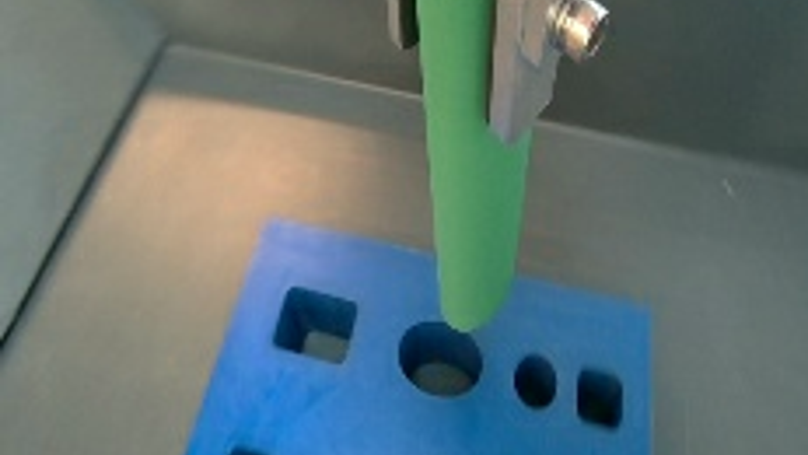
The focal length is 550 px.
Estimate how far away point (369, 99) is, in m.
0.440
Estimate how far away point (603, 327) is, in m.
0.299
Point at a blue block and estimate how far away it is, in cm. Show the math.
Pixel: (313, 400)
Endpoints: (197, 421), (648, 421)
Size in the image = 648 - 197 = 451 px
Physical size ≈ 23.3 cm
Distance = focal length * physical size / size in the image = 550 * 23.3 / 451 = 28.4 cm
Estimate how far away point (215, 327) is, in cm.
35.9
